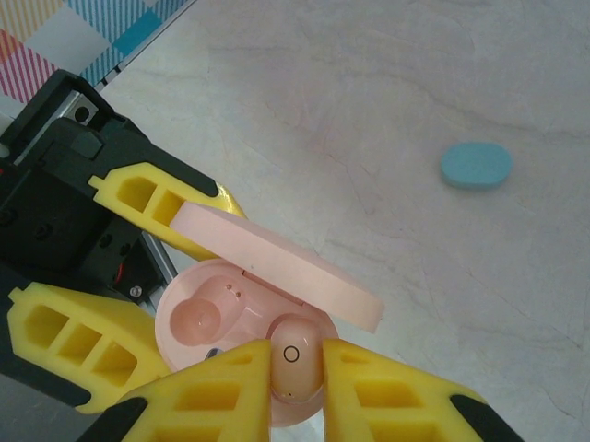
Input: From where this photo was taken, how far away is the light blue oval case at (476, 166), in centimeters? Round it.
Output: 33 cm
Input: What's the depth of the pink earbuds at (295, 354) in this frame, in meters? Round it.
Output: 0.09 m
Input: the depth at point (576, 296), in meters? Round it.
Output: 0.30 m
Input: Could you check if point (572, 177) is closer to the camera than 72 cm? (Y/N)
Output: Y
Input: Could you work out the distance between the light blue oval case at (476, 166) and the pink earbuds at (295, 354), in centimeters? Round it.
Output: 31 cm
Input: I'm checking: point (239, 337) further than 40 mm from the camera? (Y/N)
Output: Y
